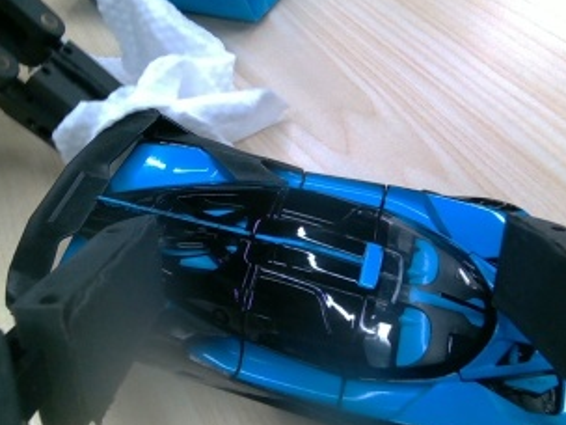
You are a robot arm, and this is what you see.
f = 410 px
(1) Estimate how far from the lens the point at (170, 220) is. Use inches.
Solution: 4.3 inches.
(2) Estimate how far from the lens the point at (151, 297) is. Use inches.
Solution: 3.2 inches.
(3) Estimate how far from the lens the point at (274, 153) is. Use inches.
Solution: 6.2 inches.
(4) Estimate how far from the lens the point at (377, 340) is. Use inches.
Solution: 3.6 inches.
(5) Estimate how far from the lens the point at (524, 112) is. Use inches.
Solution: 6.3 inches.
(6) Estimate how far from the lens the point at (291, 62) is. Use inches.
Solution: 7.3 inches.
